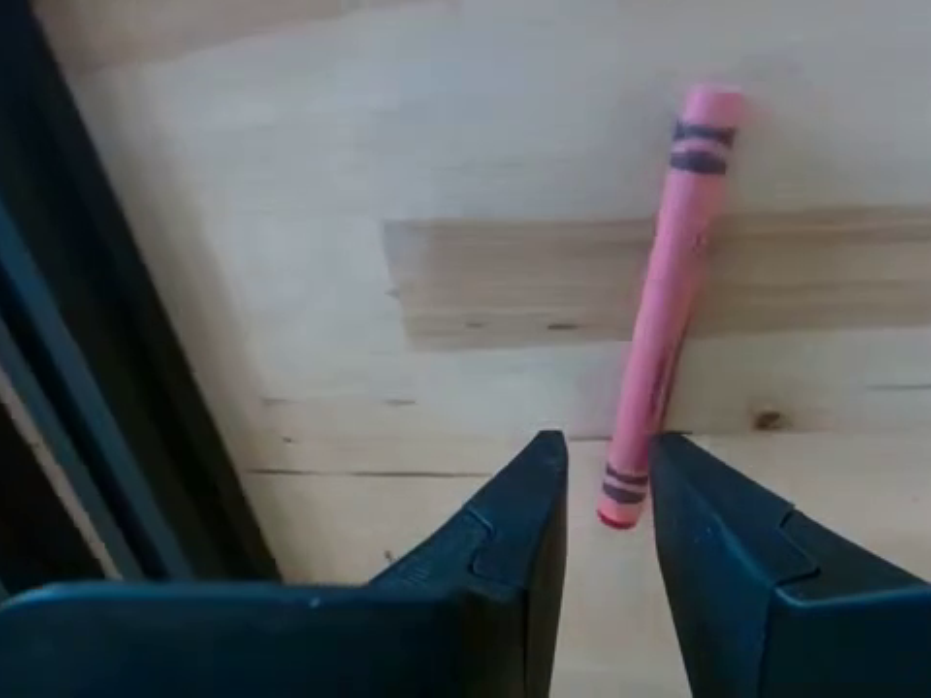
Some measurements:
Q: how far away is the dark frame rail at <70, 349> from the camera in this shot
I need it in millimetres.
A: about 111 mm
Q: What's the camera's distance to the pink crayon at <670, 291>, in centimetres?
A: about 10.1 cm
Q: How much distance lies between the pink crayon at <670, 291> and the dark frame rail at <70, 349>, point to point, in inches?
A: about 4.2 in
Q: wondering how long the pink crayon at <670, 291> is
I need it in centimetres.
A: about 8.0 cm
